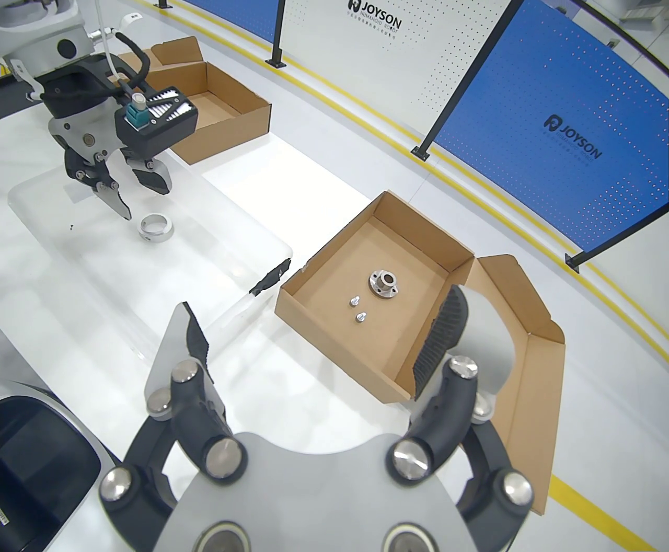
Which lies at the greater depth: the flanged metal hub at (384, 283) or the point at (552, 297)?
The point at (552, 297)
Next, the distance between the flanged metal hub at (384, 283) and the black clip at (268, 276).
Roughly 0.22 meters
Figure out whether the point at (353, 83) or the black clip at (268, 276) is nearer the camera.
The black clip at (268, 276)
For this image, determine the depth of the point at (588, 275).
Roughly 1.74 meters
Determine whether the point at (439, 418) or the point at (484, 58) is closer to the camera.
The point at (439, 418)
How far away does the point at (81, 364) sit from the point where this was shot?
Roughly 0.28 meters
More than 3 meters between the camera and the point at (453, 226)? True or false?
False
